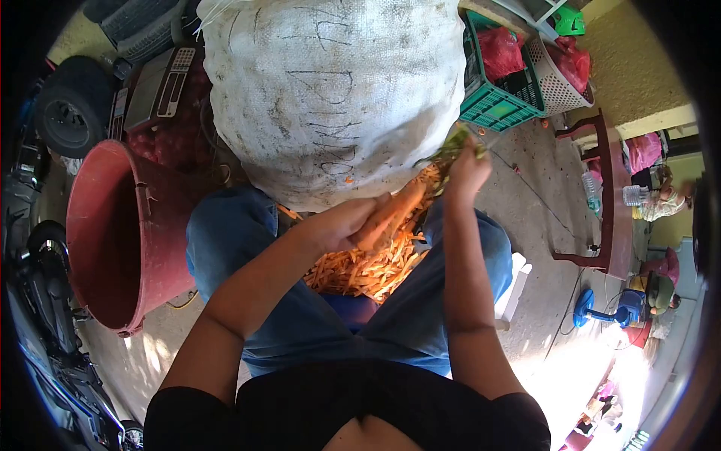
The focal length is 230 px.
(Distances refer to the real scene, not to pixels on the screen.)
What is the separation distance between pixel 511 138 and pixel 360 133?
104.4 cm

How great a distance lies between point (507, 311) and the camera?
92.0cm

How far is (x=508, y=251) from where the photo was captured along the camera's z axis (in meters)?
0.37

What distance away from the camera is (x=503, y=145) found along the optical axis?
918mm

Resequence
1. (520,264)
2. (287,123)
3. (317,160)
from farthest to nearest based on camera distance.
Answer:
1. (520,264)
2. (317,160)
3. (287,123)

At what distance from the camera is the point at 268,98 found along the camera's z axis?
24.6cm

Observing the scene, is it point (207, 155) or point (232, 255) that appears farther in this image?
point (207, 155)

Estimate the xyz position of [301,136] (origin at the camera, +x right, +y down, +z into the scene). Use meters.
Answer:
(-0.080, -0.133, 0.302)

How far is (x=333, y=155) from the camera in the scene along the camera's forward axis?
346 mm

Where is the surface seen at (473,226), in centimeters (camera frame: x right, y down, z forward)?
(16.6, -0.6, 30.6)

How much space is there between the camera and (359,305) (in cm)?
80.1

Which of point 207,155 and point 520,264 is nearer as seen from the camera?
point 207,155

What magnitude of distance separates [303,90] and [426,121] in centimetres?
21.6

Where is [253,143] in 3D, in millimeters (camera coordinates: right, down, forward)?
(-164, -135, 317)

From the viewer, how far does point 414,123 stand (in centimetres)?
34.2

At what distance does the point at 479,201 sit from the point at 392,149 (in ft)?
2.20

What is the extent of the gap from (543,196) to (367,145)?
1.17m

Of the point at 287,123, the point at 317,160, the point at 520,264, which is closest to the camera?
the point at 287,123

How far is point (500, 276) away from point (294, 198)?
443 mm

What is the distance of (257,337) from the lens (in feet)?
1.07

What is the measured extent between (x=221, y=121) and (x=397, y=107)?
0.28m

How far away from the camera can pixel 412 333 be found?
1.218 feet
